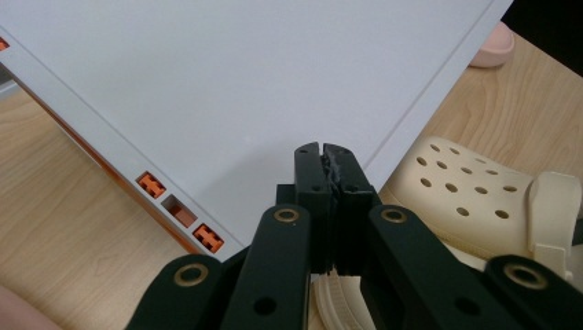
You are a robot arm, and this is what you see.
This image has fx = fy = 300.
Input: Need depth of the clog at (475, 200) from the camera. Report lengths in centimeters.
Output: Approximately 23.8 centimeters.
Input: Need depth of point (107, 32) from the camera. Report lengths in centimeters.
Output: Approximately 12.7 centimeters.
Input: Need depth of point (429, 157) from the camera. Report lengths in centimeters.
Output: Approximately 25.6 centimeters.
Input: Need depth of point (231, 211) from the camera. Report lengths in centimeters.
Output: Approximately 10.7 centimeters.
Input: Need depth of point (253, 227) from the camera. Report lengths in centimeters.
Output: Approximately 10.6 centimeters.
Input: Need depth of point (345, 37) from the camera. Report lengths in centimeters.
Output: Approximately 15.0 centimeters.
